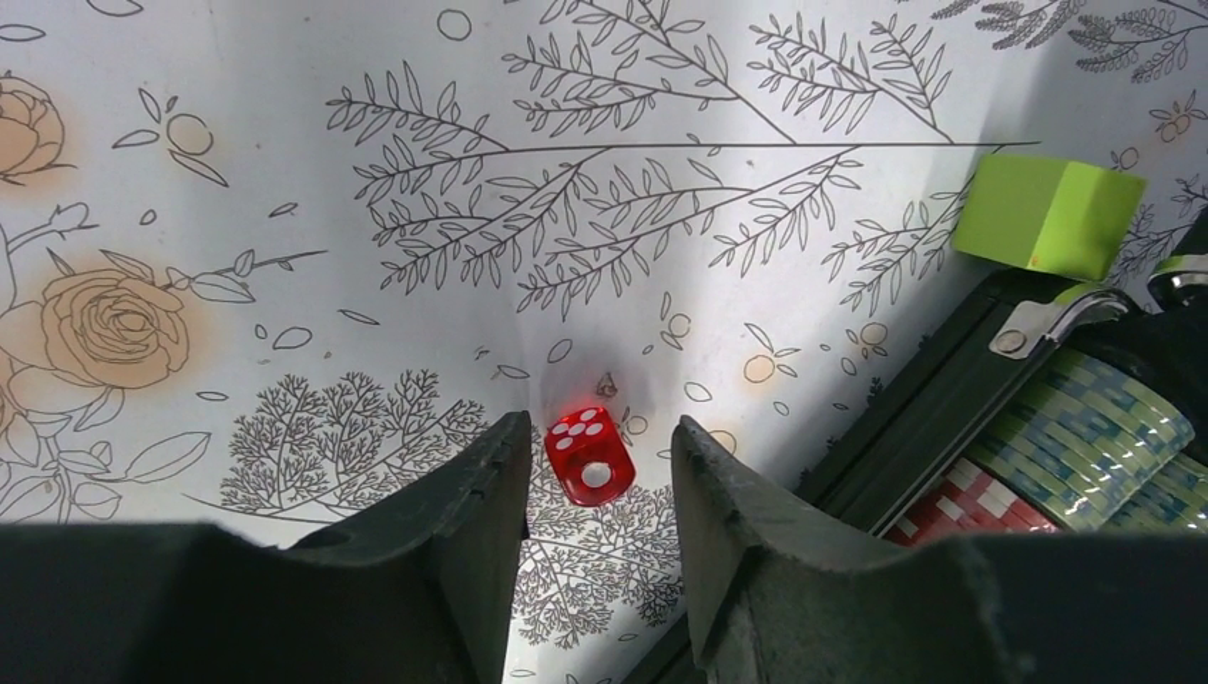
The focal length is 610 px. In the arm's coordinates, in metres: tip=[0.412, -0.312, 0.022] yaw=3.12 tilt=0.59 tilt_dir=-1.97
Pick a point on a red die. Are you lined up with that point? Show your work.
Red die: at (584, 448)
Spot straight below the gripper: (597, 425)
Offset right in the image ≈ -0.005 m
Offset up in the image ≈ -0.001 m
Image right, in the arm's axes = (cos(yaw), sin(yaw)) = (cos(3.12), sin(3.12)) = (-1.000, 0.022)
Image up, in the arm's axes = (-sin(yaw), cos(yaw)) = (-0.022, -1.000)
Move = offset right · image right + offset up · image up = -0.005 · (-1.000, 0.022) + (-0.001) · (-0.022, -1.000) = (0.005, 0.001) m
Target = tip + move = (0.412, -0.312) + (0.005, 0.001) = (0.417, -0.311) m
Distance to move = √(0.005² + 0.001²) = 0.005 m
Lined up (within 0.02 m)? 0.005 < 0.02, so yes
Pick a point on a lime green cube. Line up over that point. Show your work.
Lime green cube: at (1050, 207)
Spot straight below the gripper: (597, 425)
Offset right in the image ≈ 0.099 m
Offset up in the image ≈ 0.053 m
Image right, in the arm's axes = (cos(yaw), sin(yaw)) = (cos(3.12), sin(3.12)) = (-1.000, 0.022)
Image up, in the arm's axes = (-sin(yaw), cos(yaw)) = (-0.022, -1.000)
Move = offset right · image right + offset up · image up = 0.099 · (-1.000, 0.022) + 0.053 · (-0.022, -1.000) = (-0.100, -0.051) m
Target = tip + move = (0.412, -0.312) + (-0.100, -0.051) = (0.312, -0.363) m
Distance to move = √((-0.100)² + (-0.051)²) = 0.112 m
Already lined up (within 0.02 m)? 0.112 ≥ 0.02, so no
